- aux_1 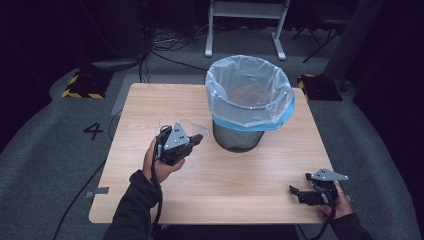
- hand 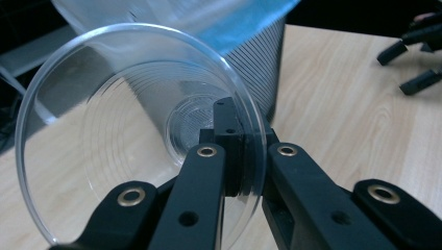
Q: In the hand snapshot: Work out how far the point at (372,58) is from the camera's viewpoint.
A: about 0.408 m
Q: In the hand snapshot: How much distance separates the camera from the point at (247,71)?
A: about 0.266 m
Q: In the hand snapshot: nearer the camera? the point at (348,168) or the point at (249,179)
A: the point at (249,179)
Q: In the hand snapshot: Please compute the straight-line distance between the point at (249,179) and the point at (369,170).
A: about 0.238 m
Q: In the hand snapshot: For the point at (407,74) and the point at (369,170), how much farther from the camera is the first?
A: about 0.104 m
